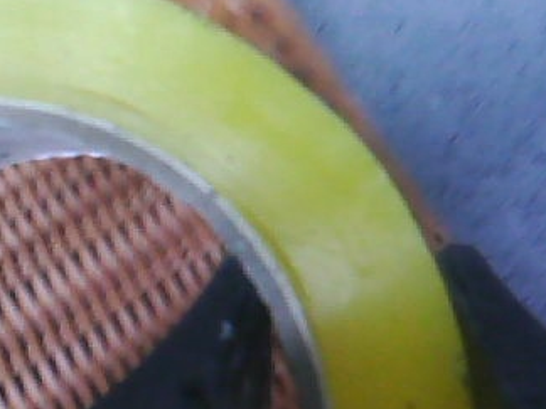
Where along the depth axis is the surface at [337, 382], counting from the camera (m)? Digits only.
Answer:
0.090
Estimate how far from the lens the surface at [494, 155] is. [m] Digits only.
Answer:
0.258
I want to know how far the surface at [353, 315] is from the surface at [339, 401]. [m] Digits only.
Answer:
0.009
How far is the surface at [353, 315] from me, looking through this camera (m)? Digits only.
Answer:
0.091
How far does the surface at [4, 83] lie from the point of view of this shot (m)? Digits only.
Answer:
0.090
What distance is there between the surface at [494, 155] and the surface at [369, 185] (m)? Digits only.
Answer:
0.176
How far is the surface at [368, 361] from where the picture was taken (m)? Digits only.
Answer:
0.091
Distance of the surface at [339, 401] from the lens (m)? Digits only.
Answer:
0.090
